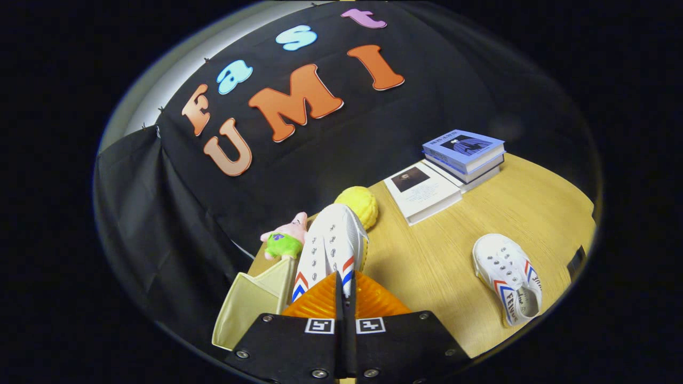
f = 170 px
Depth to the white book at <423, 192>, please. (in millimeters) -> 442 millimeters
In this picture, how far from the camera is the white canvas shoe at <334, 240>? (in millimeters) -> 167 millimeters
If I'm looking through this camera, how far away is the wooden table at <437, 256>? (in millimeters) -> 296 millimeters
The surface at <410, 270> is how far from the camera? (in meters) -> 0.306 meters
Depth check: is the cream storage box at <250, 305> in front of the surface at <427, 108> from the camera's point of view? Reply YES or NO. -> YES
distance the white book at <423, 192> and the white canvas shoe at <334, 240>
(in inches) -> 14.2 inches
